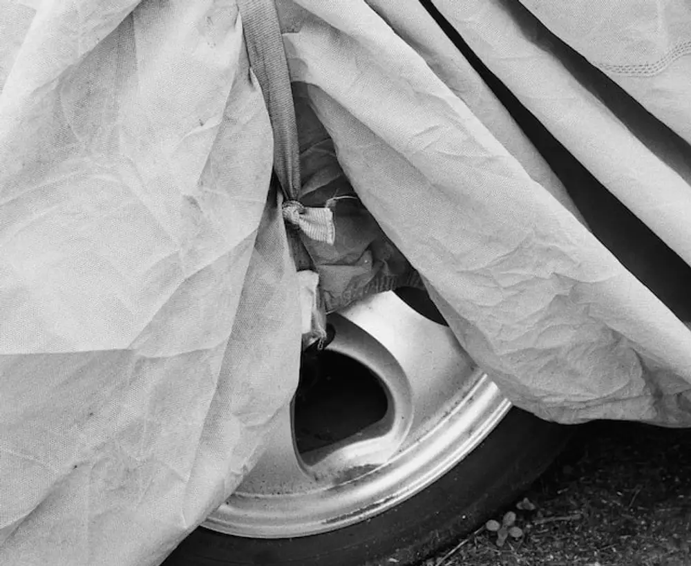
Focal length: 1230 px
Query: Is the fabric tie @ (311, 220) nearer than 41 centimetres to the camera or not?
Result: No
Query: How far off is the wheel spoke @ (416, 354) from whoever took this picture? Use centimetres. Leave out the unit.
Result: 92.3
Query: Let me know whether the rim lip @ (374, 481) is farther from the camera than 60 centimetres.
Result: Yes
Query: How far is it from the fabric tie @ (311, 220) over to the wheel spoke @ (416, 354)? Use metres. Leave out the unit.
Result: 0.185
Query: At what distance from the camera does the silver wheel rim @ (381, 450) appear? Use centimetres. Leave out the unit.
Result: 93.8
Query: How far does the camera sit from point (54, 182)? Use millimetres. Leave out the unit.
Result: 690
